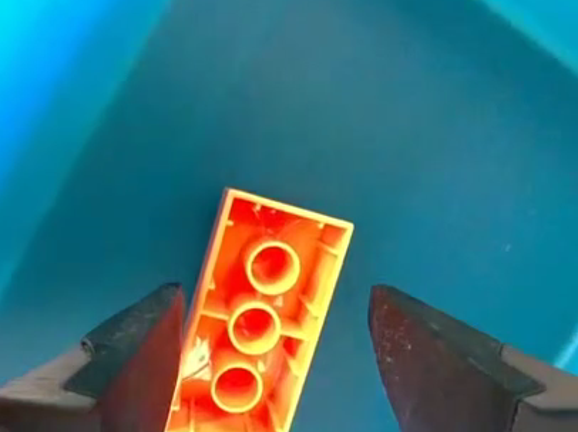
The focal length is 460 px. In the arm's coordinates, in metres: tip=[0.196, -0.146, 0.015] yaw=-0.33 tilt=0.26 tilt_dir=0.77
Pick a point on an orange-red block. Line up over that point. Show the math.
Orange-red block: pixel (261, 324)
Going straight down, the gripper lands at: (277, 297)
Error right in the image ≈ -0.003 m
Error up in the image ≈ -0.009 m
Image right, in the arm's axes = (cos(yaw), sin(yaw)) = (cos(-0.33), sin(-0.33)) = (0.946, -0.324)
Image up, in the arm's axes = (-sin(yaw), cos(yaw)) = (0.324, 0.946)
Move = error right · image right + error up · image up = -0.003 · (0.946, -0.324) + (-0.009) · (0.324, 0.946) = (-0.006, -0.008) m
Goal = tip + move = (0.196, -0.146) + (-0.006, -0.008) = (0.190, -0.154) m
Distance to move = √((-0.006)² + (-0.008)²) = 0.010 m
Already lined up (within 0.02 m)? 0.010 < 0.02, so yes
